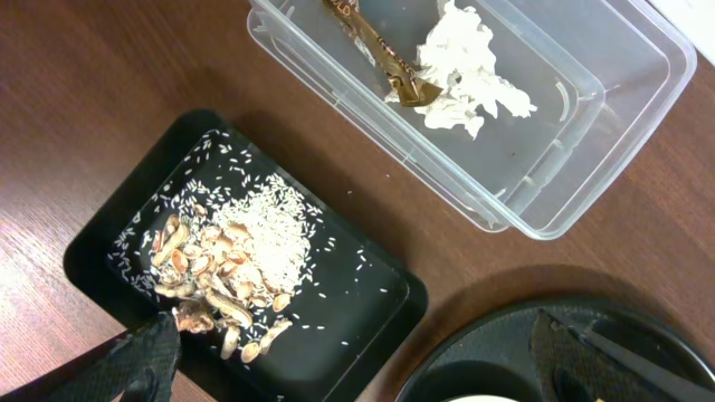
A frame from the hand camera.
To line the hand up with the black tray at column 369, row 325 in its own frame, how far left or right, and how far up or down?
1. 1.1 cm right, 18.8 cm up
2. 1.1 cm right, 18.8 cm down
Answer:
2
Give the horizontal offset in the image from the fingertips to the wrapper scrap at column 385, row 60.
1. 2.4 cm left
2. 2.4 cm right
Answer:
2
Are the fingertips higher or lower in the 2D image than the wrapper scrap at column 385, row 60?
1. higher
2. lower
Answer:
2
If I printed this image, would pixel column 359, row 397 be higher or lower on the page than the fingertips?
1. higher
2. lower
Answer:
2
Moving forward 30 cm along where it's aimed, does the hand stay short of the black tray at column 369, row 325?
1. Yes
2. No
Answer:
2
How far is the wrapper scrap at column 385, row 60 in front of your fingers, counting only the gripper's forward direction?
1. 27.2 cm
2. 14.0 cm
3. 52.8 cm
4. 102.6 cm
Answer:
1
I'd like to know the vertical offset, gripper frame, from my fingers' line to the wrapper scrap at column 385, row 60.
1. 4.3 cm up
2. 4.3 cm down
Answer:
1
